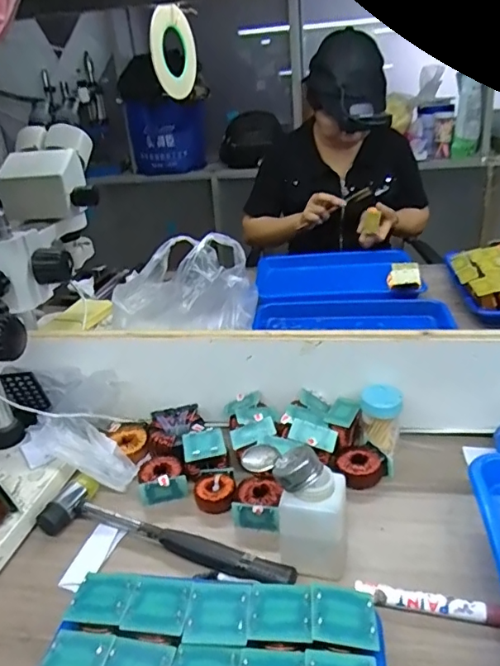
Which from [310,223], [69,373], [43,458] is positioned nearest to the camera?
[43,458]

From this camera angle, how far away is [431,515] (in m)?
0.520

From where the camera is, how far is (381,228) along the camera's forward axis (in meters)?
1.220

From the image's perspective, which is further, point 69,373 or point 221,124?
point 221,124

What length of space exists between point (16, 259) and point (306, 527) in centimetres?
52.0

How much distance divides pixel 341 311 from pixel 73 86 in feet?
5.319

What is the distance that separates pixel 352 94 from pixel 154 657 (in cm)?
110.0

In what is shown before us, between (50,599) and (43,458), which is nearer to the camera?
(50,599)

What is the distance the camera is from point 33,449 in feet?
2.032

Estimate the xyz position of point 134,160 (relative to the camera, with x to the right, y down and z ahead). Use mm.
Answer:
(-477, -710, 2115)

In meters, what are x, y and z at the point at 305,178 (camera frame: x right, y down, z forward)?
(0.144, -0.402, 1.334)

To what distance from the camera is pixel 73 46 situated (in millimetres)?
2057

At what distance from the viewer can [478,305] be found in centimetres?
90.2

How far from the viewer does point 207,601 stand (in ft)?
1.296

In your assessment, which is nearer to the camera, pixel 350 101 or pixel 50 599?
pixel 50 599

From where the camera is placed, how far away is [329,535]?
0.441 metres

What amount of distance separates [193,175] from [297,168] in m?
0.797

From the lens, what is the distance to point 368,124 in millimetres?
1058

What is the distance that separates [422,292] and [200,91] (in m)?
1.409

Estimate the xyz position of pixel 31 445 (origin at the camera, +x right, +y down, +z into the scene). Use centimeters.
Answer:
(-26.5, 13.7, 62.2)

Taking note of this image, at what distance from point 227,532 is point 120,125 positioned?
6.341 feet

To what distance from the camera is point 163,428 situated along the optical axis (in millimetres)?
628

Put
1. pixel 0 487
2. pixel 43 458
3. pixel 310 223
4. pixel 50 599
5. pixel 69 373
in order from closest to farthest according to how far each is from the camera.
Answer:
pixel 50 599 → pixel 0 487 → pixel 43 458 → pixel 69 373 → pixel 310 223
